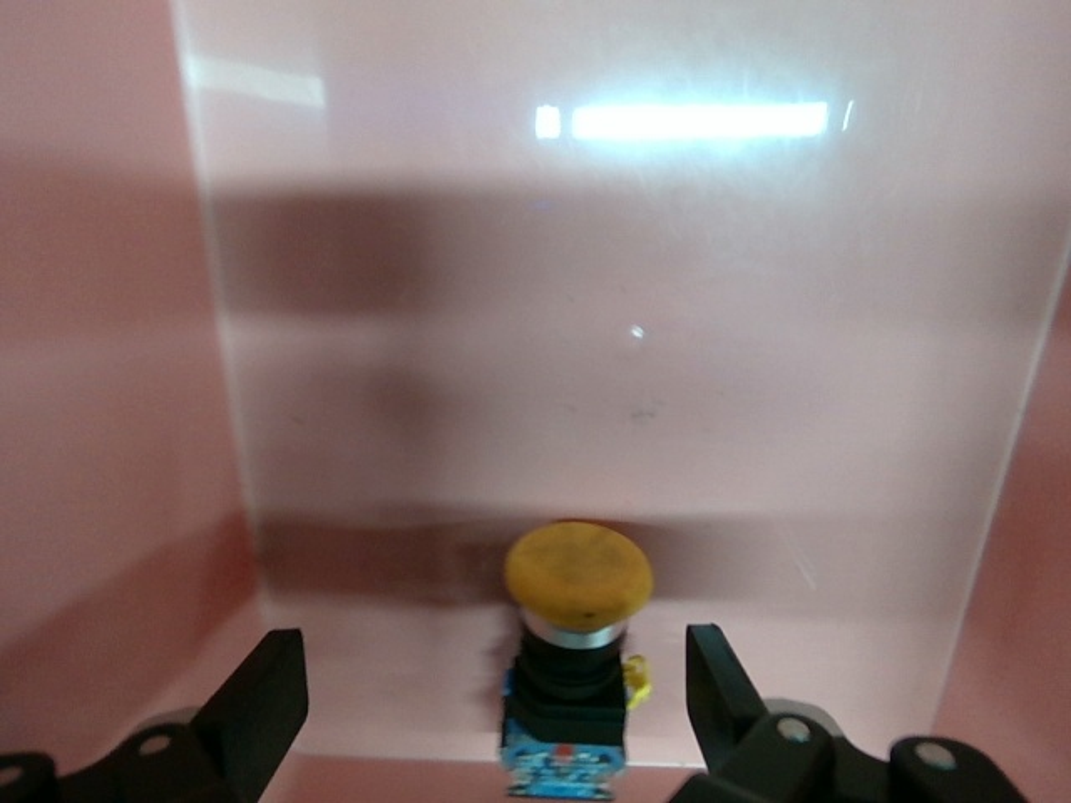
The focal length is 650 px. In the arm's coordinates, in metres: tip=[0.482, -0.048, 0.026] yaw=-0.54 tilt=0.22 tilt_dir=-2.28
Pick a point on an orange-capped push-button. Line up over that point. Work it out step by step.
Orange-capped push-button: pixel (574, 646)
Spot straight below the gripper: (505, 568)
Offset right in the image: about 0.020 m
Offset up in the image: about -0.003 m
Image right, in the arm's axes = (cos(yaw), sin(yaw)) = (cos(-0.54), sin(-0.54)) = (0.858, -0.514)
Image up, in the arm's axes = (-sin(yaw), cos(yaw)) = (0.514, 0.858)
Move = offset right * image right + offset up * image up = 0.020 * (0.858, -0.514) + (-0.003) * (0.514, 0.858) = (0.016, -0.013) m
New position = tip + move = (0.482, -0.048) + (0.016, -0.013) = (0.498, -0.061) m
Length of the move = sqrt(0.016^2 + (-0.013)^2) = 0.021 m
Already lined up (within 0.02 m)? 0.021 >= 0.02, so no
